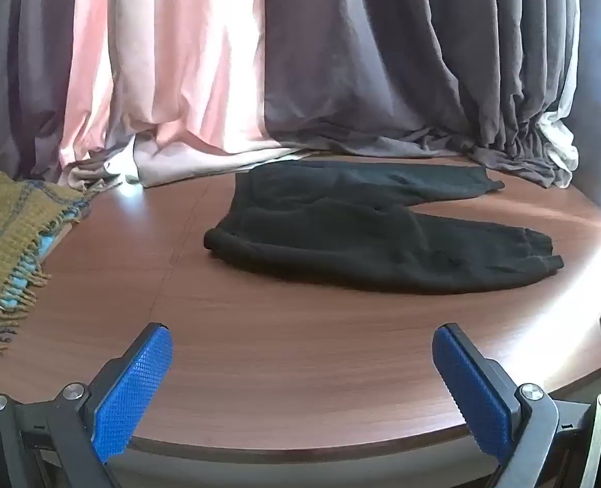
From the camera's point of view, is point (440, 0) more than 300 millimetres away?
(1) Yes (2) No

(1) Yes

Please report the distance between the lens and point (540, 72).
(1) 462 millimetres (2) 881 millimetres

(1) 462 millimetres

Of the two, point (91, 179) and point (549, 314), which one is farther back?
(1) point (91, 179) (2) point (549, 314)

(1) point (91, 179)

How far is point (487, 278) from me, looking through this camera?
(1) 1024 millimetres (2) 1715 millimetres (3) 365 millimetres (4) 611 millimetres

(3) 365 millimetres

What's the z-distance of point (46, 238) from the camera?
(1) 832 millimetres (2) 470 millimetres

(2) 470 millimetres

what is distance of point (560, 283) to the camera
(1) 163 millimetres (2) 354 millimetres (3) 770 millimetres (4) 1672 millimetres

(2) 354 millimetres

Calculate the distance from point (540, 72) to point (560, 283).
(1) 704 millimetres (2) 464 millimetres

(2) 464 millimetres

